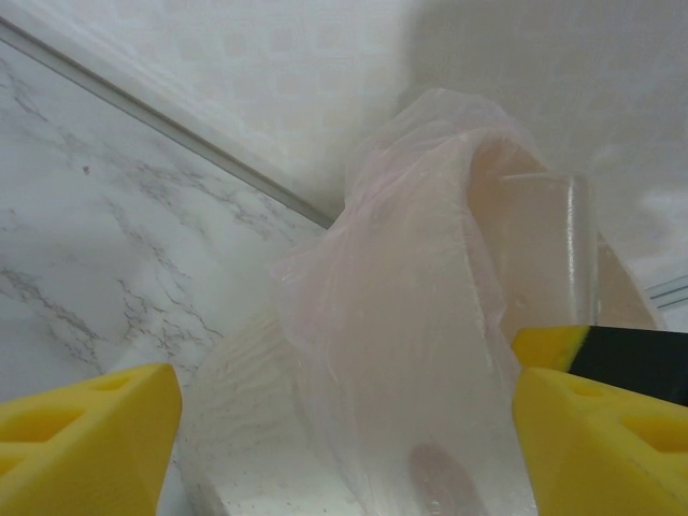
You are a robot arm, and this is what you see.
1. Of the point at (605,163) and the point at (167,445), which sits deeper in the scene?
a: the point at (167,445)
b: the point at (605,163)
b
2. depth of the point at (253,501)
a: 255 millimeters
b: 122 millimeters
a
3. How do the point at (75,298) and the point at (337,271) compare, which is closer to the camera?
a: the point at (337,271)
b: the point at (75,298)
a
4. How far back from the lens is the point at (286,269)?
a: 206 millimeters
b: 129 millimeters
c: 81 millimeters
a
